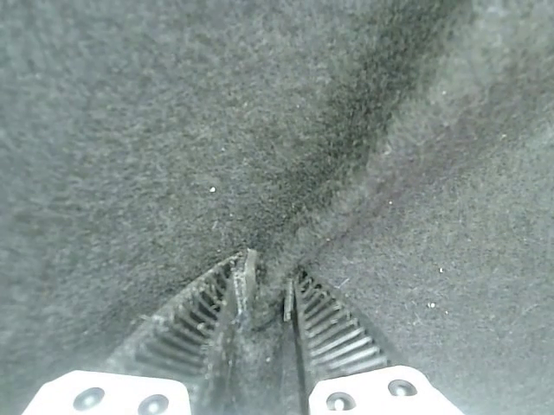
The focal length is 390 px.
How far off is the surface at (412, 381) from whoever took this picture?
approximately 8.4 centimetres

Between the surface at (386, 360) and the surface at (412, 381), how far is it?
approximately 1.0 centimetres

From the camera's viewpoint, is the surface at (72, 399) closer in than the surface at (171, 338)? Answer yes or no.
yes

